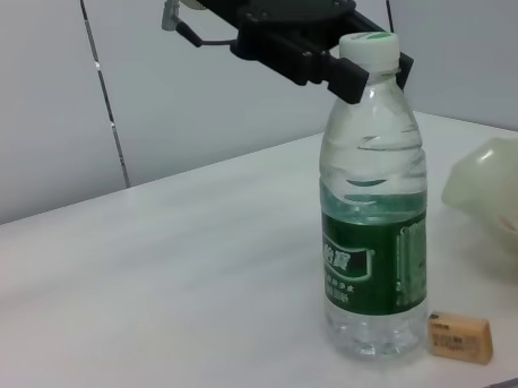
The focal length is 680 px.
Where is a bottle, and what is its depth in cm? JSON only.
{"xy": [373, 181], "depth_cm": 36.6}
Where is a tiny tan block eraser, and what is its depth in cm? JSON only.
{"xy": [458, 337], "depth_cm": 37.3}
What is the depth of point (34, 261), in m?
0.667
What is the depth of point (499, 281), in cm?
45.8
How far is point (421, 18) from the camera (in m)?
0.901
